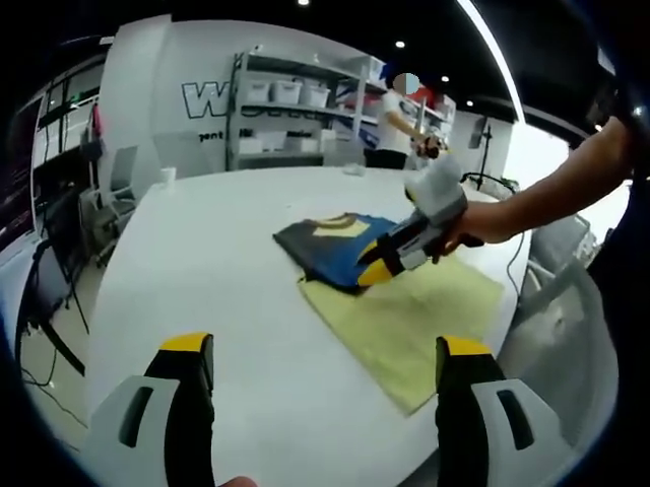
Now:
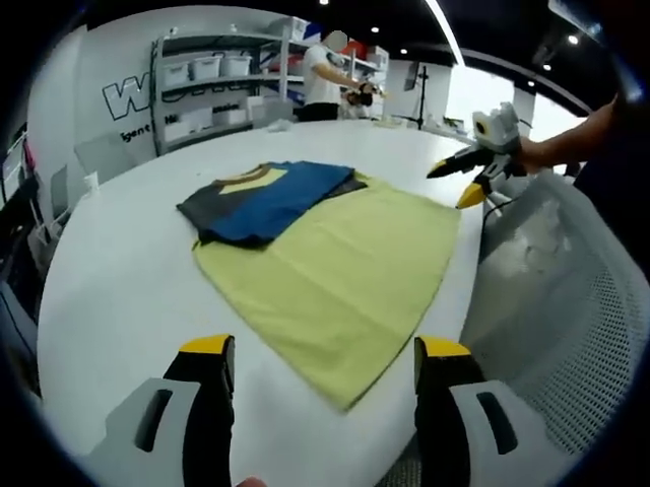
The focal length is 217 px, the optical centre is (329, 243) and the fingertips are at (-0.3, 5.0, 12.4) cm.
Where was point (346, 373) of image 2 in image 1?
[411, 391]
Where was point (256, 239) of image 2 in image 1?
[356, 288]
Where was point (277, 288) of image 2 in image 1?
[370, 328]
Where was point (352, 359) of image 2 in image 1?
[415, 383]
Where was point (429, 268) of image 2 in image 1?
[473, 327]
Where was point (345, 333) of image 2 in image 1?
[413, 366]
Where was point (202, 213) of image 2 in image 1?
[303, 251]
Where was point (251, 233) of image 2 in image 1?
[350, 281]
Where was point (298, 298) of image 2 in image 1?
[384, 338]
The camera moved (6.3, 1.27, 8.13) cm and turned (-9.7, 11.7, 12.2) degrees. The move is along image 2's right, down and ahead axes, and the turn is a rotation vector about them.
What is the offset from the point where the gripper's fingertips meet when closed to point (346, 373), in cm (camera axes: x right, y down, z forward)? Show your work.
Match in image 1: (411, 391)
Lens distortion: too large to triangulate
Depth ≈ 13.5 cm
Right of the camera ≈ 1.3 cm
Down from the camera ≈ 9.3 cm
Offset = (right, down, depth) − fingertips = (1.3, 9.3, 13.5) − (-0.3, 5.0, 12.4) = (1.6, 4.3, 1.1) cm
Between the fingers? no
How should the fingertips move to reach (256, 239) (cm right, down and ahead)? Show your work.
Match in image 1: (356, 288)
Lens distortion: small
Corrected for the turn = (356, 288) rotated by (9.7, -11.7, -12.2) degrees = (316, 249)
Parallax in x = 316 − 256 = 60 px
Pixels from centre = 316 − 329 = -13 px
Depth = (focal length × move right − pixels from centre × move ahead) ÷ parallax = (217 × 6.3 − (-13) × 8.13) ÷ 60 = (1367.1 − (-105.69)) ÷ 60 = 1472.79 ÷ 60 = 24.5 cm
Right of the camera ≈ -8.5 cm
Down from the camera ≈ -0.4 cm
Offset = (right, down, depth) − fingertips = (-8.5, -0.4, 24.5) − (-0.3, 5.0, 12.4) = (-8.2, -5.4, 12.1) cm
Between the fingers? no
